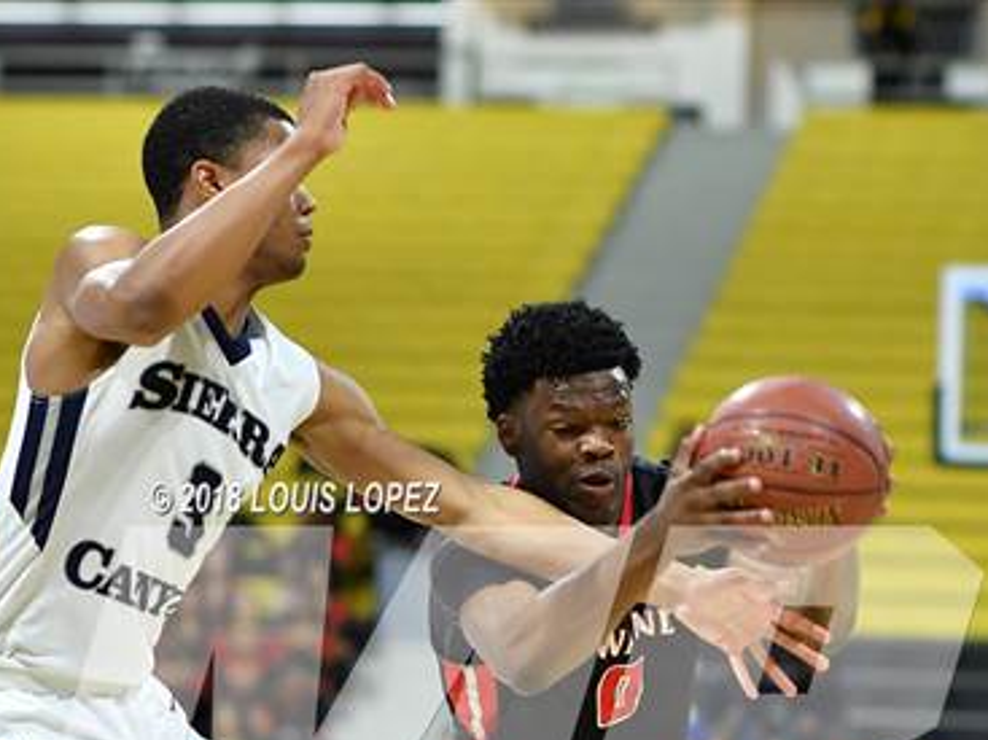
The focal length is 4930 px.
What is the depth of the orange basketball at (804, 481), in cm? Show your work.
Opposite edges: (695, 457), (892, 457)
True span ~ 29.4 cm
Span in the image = 892 - 695 = 197 px
Depth = focal length * true span / span in the image = 4930 * 29.4 / 197 = 735.7 cm
